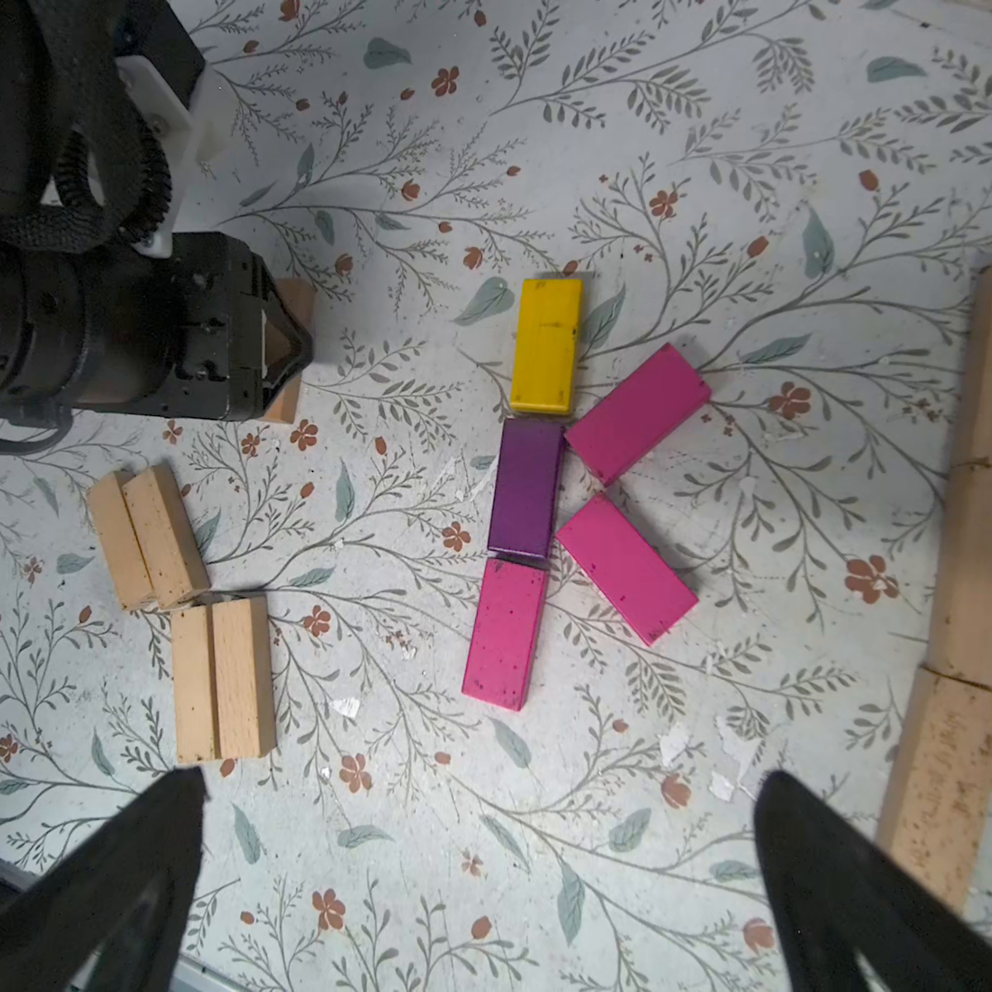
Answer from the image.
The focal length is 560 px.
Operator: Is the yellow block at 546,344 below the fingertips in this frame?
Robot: No
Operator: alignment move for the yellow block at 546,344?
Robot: Right: 2.8 cm / up: 2.6 cm
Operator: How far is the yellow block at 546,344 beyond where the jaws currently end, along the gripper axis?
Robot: 20.3 cm
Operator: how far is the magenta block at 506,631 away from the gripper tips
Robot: 16.1 cm
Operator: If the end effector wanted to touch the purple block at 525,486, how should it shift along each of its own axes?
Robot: Right: 1.8 cm / down: 2.9 cm / forward: 17.1 cm
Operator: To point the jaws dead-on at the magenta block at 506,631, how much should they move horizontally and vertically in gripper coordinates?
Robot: Right: 0.9 cm / down: 8.2 cm
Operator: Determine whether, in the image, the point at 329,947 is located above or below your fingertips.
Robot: Below
